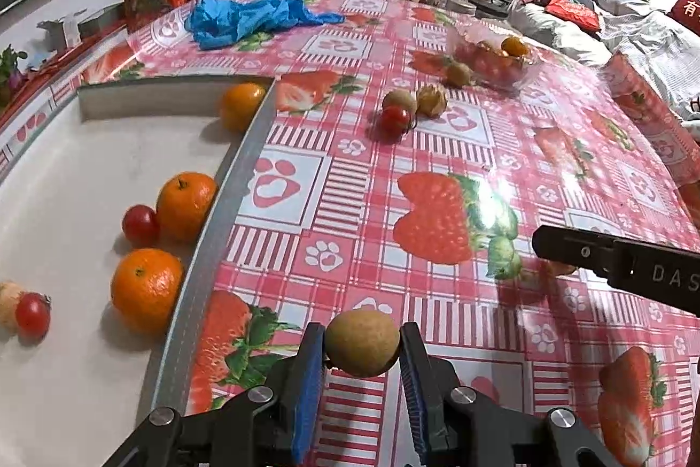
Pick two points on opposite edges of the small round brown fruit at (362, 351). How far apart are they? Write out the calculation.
True size: about 2.4 cm
Edge pixels: (358, 308), (366, 378)
Size in pixels = sqrt((366 - 358)^2 + (378 - 308)^2) = 70 px
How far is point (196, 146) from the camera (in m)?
0.207
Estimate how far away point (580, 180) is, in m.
0.254
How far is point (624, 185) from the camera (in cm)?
26.9
